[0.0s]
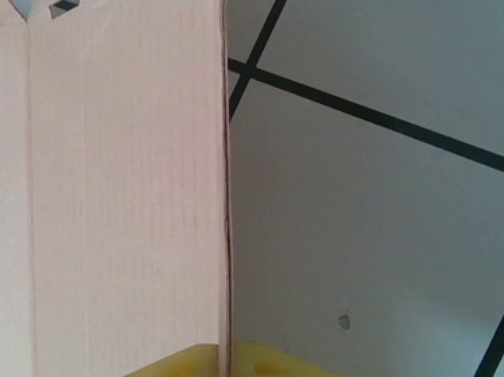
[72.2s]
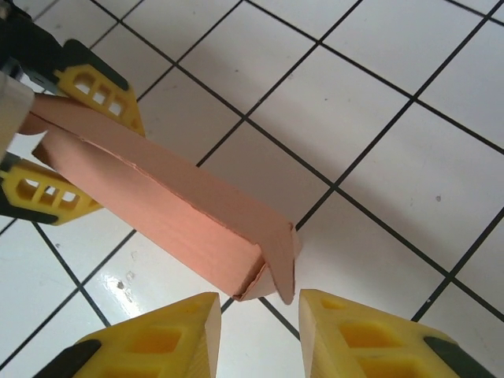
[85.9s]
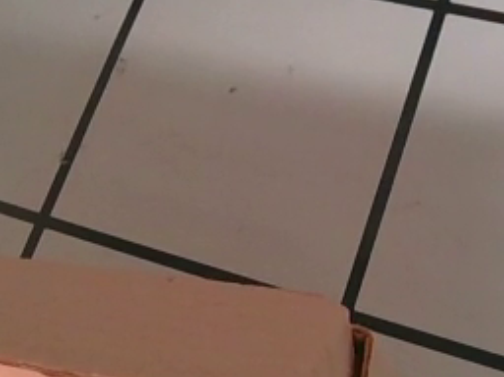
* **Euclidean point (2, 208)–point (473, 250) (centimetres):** 14.6
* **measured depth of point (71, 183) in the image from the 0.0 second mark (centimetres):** 16.3
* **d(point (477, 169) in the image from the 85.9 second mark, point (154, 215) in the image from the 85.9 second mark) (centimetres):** 9.7
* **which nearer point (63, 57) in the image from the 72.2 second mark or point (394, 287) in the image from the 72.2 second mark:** point (63, 57) in the image from the 72.2 second mark
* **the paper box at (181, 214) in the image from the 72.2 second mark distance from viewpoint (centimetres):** 13.8
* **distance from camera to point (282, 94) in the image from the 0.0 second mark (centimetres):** 17.4
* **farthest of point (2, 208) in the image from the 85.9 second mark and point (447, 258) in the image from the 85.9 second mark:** point (2, 208) in the image from the 85.9 second mark
